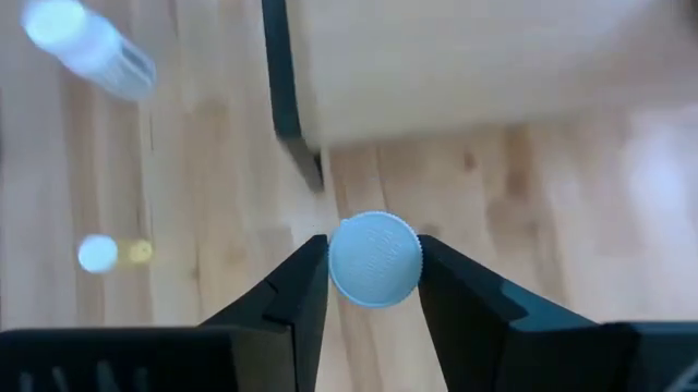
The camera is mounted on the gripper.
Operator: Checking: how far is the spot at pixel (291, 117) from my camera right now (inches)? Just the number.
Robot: 5.9
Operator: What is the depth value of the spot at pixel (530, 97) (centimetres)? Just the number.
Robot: 18.1
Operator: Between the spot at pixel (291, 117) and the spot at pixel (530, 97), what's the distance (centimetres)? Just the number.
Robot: 12.4
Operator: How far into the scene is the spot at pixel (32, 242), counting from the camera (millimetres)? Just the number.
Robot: 331
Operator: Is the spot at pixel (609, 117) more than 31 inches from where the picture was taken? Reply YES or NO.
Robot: NO
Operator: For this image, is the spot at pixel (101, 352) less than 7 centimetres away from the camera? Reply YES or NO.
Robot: YES
